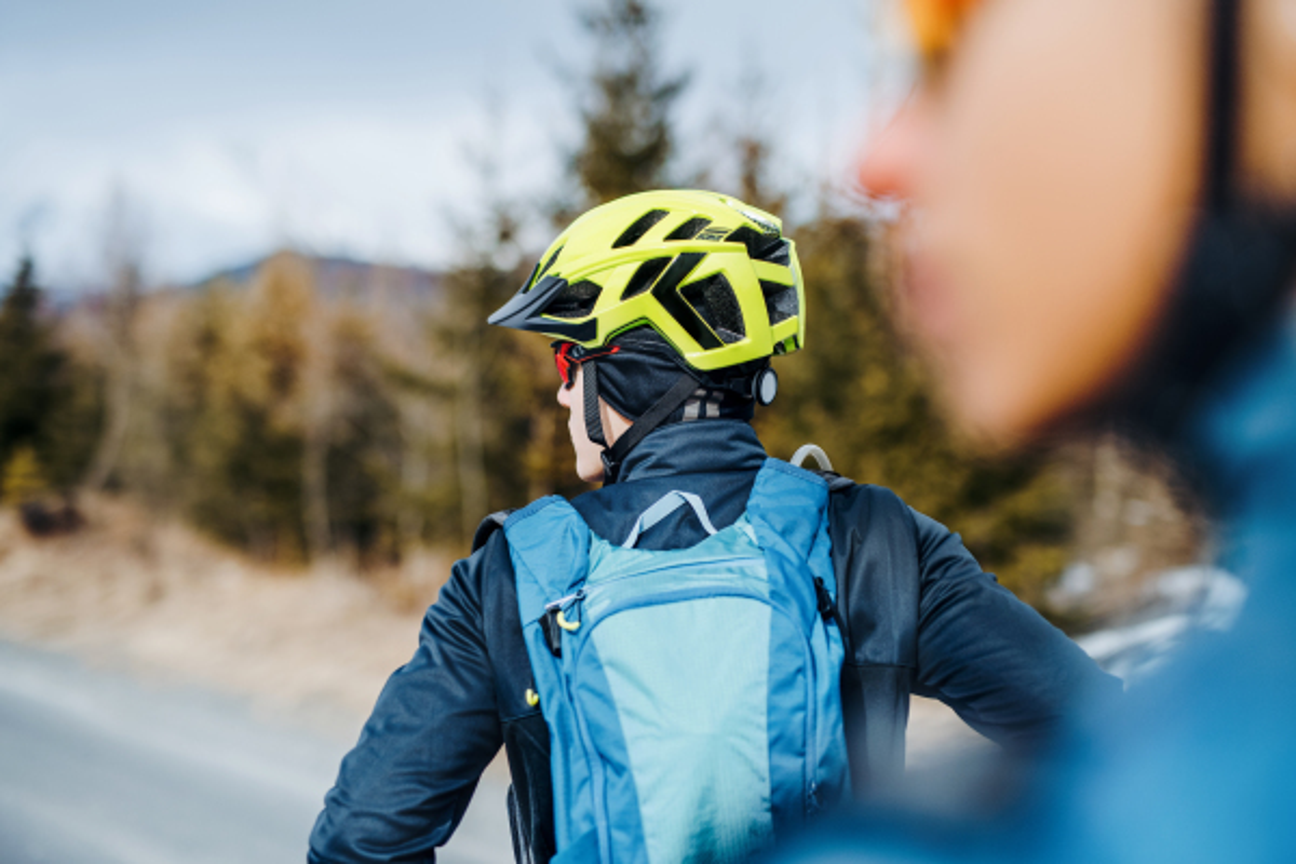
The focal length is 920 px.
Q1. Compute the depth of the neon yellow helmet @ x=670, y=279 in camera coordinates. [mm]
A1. I'd say 864mm.

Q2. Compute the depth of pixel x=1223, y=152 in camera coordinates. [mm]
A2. I'd say 288mm.

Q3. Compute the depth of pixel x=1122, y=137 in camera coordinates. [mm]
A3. I'd say 307mm.

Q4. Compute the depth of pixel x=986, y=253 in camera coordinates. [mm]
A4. I'd say 347mm.

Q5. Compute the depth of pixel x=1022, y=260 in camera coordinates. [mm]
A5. I'd say 337mm.

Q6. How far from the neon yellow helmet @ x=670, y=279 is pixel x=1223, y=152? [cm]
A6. Straight line: 60.0cm.

